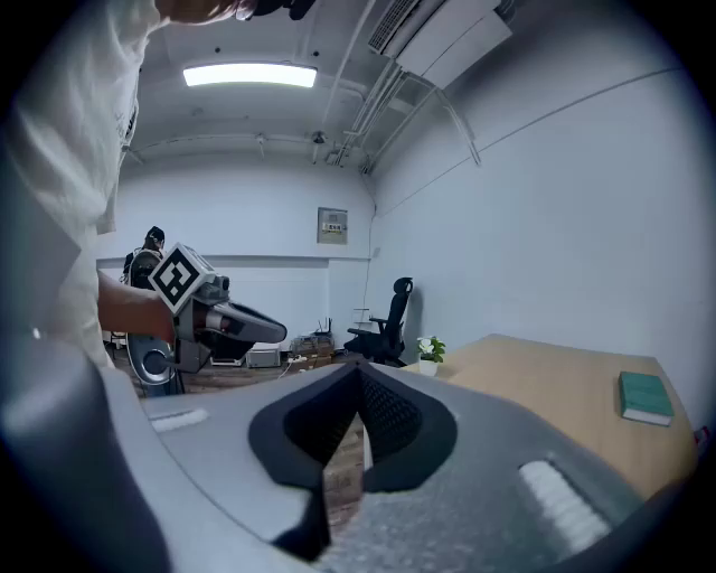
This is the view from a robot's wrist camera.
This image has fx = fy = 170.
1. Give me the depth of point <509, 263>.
It's roughly 87 cm from the lens.
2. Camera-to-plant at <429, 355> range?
About 54 cm.
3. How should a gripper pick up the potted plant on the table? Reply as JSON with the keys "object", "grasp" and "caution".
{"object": "potted plant", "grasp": "close gently around the sides of the white pot", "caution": "keep it upright and avoid squeezing the leaves or flowers"}
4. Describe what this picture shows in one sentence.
A fisheye view past a gripper's dark jaws shows a white-walled room with a wooden table holding a green book and a small potted plant, a black office chair, a person in the background, and an arm at the left with a second gripper device bearing a black-and-white marker cube.
